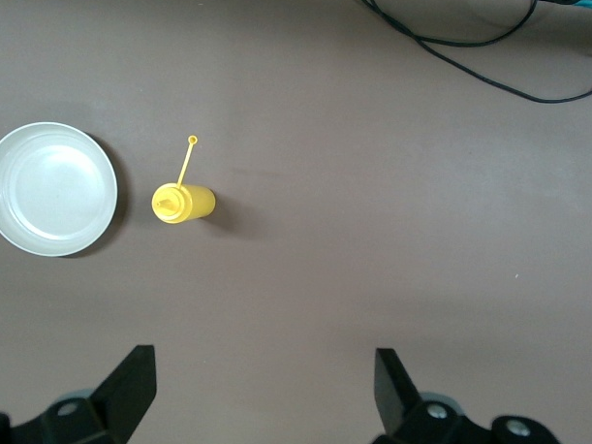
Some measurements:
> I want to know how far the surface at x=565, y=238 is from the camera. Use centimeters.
It's about 58.6 cm away.
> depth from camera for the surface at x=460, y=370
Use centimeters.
Its depth is about 59.7 cm.
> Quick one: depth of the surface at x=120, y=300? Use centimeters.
Approximately 58.2 cm.
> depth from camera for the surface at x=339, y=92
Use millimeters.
That's 567 mm.
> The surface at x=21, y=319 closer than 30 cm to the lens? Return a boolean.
false
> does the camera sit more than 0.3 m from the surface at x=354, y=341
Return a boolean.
true
